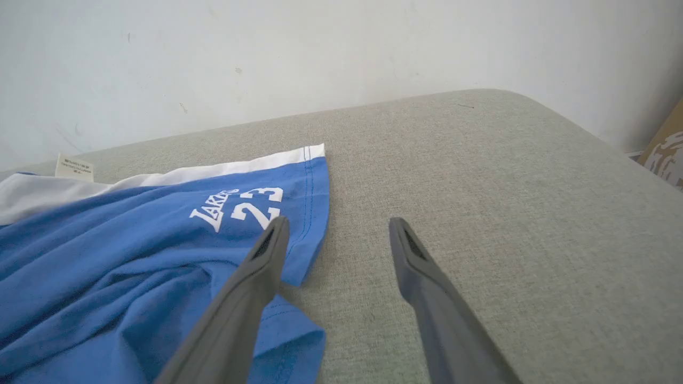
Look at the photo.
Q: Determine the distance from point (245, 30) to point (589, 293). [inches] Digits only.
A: 20
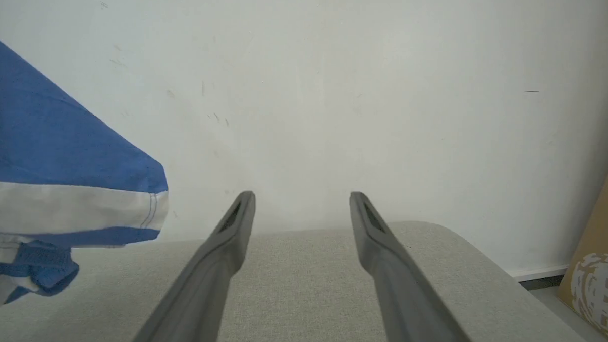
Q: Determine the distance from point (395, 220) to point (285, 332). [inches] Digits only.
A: 17
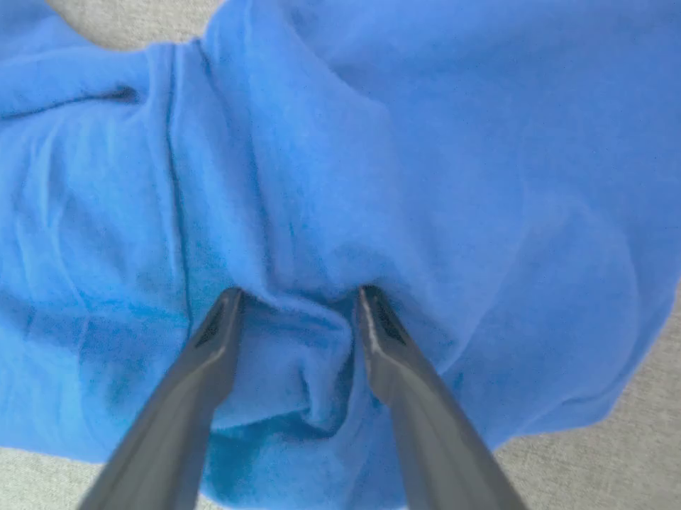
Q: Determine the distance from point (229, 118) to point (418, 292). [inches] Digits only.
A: 3
